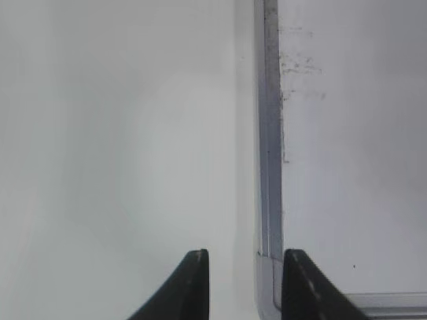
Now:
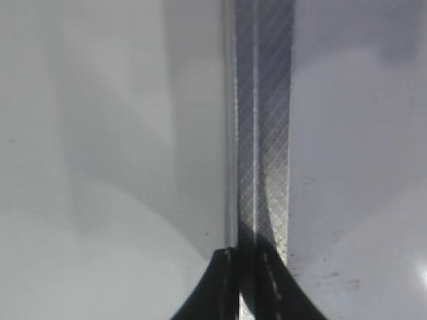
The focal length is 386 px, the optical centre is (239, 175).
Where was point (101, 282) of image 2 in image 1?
[198, 44]
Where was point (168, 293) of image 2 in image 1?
[227, 55]
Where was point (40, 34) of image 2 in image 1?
out of view
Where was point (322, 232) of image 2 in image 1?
[295, 16]
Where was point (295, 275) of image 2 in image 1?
[284, 36]
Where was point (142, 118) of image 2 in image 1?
out of view
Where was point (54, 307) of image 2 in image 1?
[177, 53]
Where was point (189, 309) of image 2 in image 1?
on the gripper
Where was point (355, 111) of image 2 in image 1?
out of view
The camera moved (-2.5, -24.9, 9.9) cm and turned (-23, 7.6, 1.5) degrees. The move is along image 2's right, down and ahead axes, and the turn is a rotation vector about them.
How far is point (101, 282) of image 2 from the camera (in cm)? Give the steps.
In image 1: (198, 44)
Lens distortion: small
With the camera's turn undone = (198, 44) rotated by (23, -7.6, -1.5) degrees = (119, -175)
Shift in y = -175 - 282 = -457 px
Pixels from centre = -175 - 175 = -350 px
Depth = (focal length · move down - pixels from centre · move ahead) / shift = (386 · (-24.9) - (-350) · 9.9) / (-457) = (-9611.4 - (-3465)) / (-457) = -6146.4 / (-457) = 13.4 cm
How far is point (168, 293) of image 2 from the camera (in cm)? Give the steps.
In image 1: (227, 55)
Lens distortion: small
With the camera's turn undone = (227, 55) rotated by (23, -7.6, -1.5) degrees = (158, -155)
Shift in y = -155 - 293 = -448 px
Pixels from centre = -155 - 175 = -330 px
Depth = (focal length · move down - pixels from centre · move ahead) / shift = (386 · (-24.9) - (-330) · 9.9) / (-448) = (-9611.4 - (-3267)) / (-448) = -6344.4 / (-448) = 14.2 cm
